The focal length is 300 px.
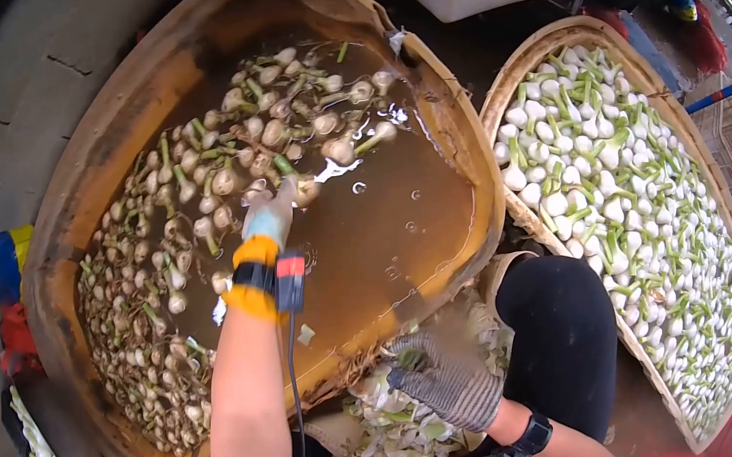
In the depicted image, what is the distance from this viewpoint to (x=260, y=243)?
36.2 cm

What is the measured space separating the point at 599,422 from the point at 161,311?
32.63 inches

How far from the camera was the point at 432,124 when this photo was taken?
477 millimetres

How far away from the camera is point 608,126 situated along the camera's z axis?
0.476 metres

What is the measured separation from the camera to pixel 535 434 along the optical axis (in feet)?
0.705

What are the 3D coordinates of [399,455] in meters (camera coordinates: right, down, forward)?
(0.072, 0.561, 0.591)

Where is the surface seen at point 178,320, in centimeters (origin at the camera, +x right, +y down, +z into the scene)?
(-41.1, 18.4, 53.9)

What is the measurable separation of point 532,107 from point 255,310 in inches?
23.47

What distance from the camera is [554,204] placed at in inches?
19.34

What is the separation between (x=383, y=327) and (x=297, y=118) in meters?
0.403

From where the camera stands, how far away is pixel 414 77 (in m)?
0.483

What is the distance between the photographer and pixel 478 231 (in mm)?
470

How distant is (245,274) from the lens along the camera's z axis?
1.101 feet

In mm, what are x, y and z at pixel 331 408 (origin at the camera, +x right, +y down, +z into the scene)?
(-80, 370, 544)

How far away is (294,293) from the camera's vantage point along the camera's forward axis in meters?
0.327

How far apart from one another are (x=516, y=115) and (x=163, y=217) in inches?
29.70

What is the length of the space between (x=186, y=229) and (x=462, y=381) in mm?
578

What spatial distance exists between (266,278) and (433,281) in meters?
0.265
